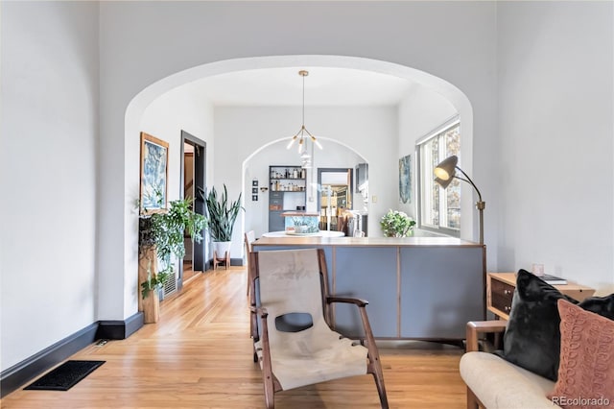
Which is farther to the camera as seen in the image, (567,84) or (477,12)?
(477,12)

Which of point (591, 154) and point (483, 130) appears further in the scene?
point (483, 130)

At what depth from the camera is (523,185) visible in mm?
2484

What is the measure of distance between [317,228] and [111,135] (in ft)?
8.65

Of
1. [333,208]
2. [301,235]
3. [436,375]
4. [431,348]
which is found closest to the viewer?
[436,375]

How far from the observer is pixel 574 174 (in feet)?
6.48

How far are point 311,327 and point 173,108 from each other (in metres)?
3.61

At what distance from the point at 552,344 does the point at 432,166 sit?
362 centimetres

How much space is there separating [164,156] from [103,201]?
1441mm

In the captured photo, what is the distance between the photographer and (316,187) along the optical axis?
816 cm

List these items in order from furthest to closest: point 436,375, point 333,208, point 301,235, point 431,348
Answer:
point 333,208, point 301,235, point 431,348, point 436,375

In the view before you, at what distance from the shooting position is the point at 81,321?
2670mm

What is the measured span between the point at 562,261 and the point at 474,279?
0.63m

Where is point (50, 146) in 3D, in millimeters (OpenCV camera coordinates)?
(-1859, -420, 2340)

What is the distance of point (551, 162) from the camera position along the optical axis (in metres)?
2.17

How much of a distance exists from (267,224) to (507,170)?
612 centimetres

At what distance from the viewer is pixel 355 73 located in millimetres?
4355

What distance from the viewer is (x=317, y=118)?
5.94m

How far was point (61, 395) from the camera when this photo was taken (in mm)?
2027

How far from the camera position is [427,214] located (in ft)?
16.1

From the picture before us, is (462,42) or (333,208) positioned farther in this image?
(333,208)

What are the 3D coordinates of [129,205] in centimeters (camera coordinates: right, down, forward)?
(-163, 1, 295)

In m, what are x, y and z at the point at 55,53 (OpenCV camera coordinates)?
(-1.89, -1.13, 2.42)
